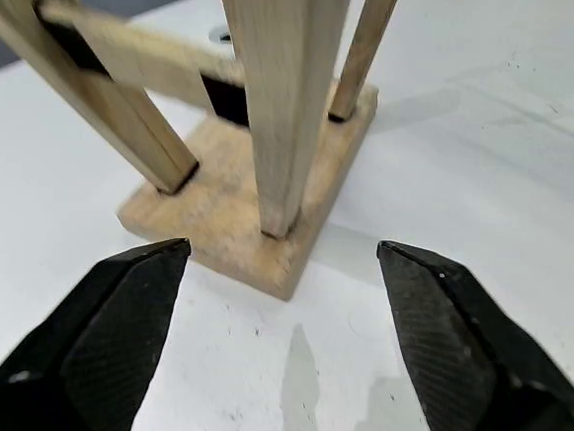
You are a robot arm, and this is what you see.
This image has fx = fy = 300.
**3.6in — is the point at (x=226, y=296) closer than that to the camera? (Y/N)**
N

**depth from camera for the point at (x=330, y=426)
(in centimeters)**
16.1cm from the camera.

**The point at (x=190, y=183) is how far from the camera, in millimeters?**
About 239mm.

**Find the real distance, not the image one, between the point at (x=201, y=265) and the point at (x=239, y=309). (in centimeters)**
That's roughly 4.8cm.

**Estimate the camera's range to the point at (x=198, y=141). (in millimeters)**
It's 265mm away.

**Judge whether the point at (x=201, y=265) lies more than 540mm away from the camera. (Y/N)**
N

